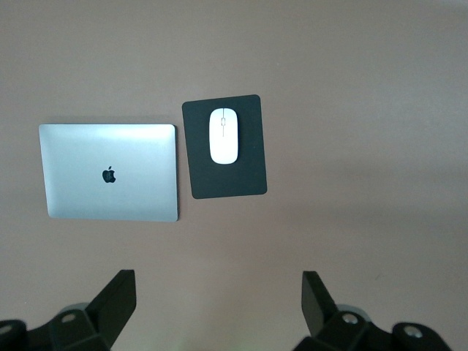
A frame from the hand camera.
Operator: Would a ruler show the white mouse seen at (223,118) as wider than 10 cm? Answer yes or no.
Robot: No.
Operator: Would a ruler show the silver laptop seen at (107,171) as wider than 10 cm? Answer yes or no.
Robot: Yes.
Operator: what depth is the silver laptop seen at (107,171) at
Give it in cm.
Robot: 62.1
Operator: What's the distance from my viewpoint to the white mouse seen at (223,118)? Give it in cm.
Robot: 57.6
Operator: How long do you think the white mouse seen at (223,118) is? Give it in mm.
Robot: 113
